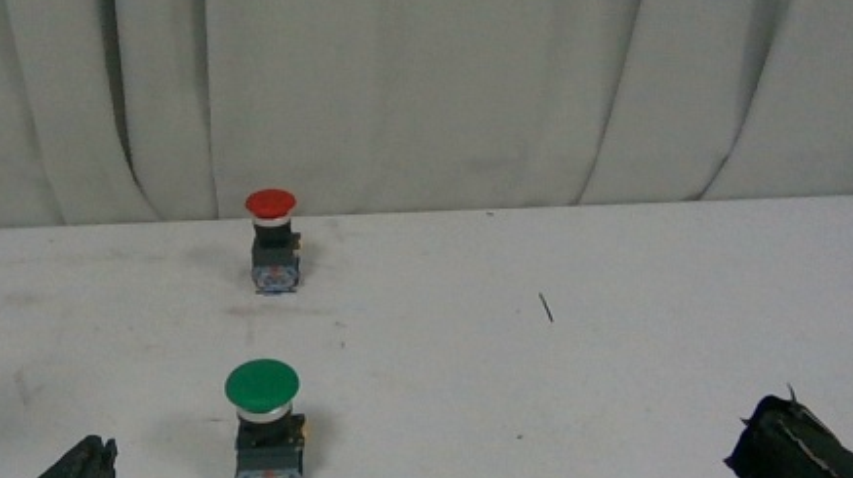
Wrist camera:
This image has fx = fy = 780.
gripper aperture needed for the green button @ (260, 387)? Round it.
4 centimetres.
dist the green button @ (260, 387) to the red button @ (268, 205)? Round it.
21 centimetres.
